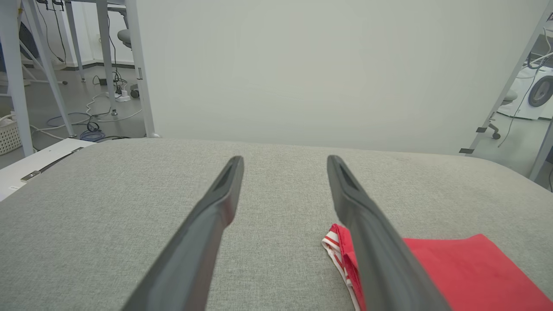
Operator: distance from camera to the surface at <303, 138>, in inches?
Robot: 29.5 in
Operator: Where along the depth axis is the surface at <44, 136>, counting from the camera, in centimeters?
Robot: 109.7 cm
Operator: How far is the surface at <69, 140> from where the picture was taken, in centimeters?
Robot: 77.3 cm
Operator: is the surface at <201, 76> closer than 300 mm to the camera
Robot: No
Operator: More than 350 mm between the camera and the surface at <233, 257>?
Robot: No
